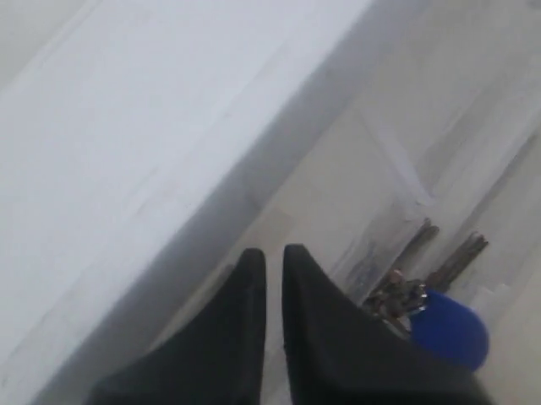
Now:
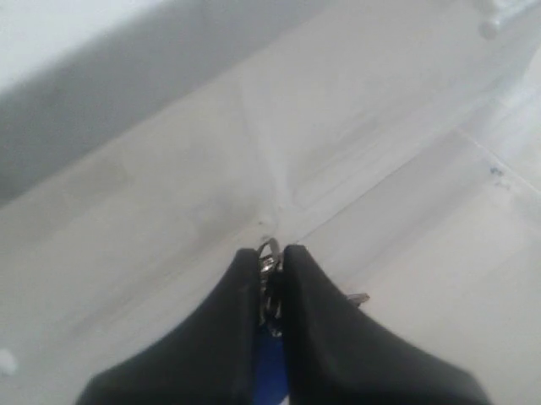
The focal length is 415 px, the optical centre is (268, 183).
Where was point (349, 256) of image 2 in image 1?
[499, 262]
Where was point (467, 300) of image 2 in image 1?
out of view
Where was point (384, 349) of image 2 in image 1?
on the gripper
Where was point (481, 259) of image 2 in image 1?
out of view
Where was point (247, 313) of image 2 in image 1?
on the gripper
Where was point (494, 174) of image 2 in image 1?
out of view
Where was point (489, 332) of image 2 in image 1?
out of view
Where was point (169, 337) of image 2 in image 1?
on the gripper
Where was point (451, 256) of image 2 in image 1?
out of view
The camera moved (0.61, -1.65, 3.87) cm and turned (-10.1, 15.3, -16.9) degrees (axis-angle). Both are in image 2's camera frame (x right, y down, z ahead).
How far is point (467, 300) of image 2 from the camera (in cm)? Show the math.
In image 1: out of view, so can't triangulate
Depth ≈ 23.4 cm
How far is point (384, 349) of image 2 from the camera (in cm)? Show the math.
In image 1: it moves with the camera, so can't triangulate
Depth ≈ 6.5 cm
